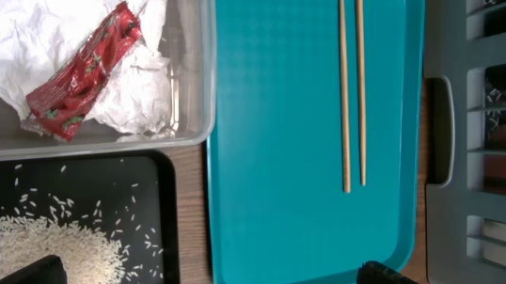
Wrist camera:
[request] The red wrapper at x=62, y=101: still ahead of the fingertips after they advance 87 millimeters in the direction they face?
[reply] yes
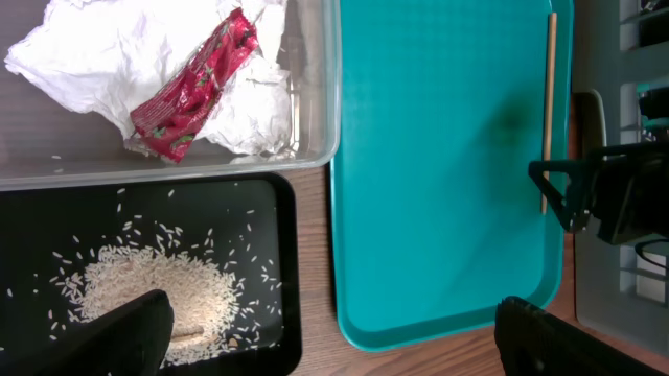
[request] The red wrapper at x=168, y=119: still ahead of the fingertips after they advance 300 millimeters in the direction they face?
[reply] no
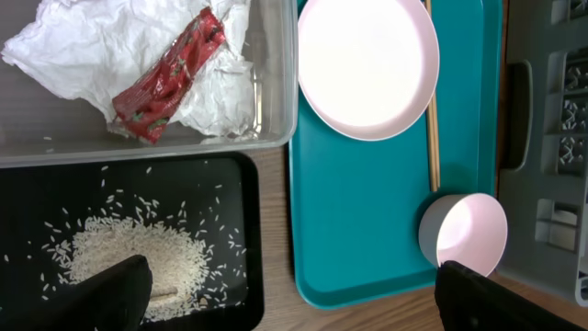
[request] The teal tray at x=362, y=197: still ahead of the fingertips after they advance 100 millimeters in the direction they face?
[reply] yes
